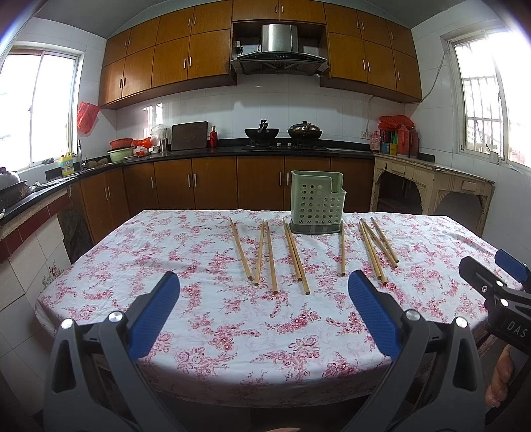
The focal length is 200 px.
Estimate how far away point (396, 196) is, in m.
1.537
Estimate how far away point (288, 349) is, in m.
0.201
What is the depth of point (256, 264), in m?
0.371
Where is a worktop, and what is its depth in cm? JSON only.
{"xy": [100, 253], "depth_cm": 36.1}
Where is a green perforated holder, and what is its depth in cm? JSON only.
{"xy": [317, 203], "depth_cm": 46.2}
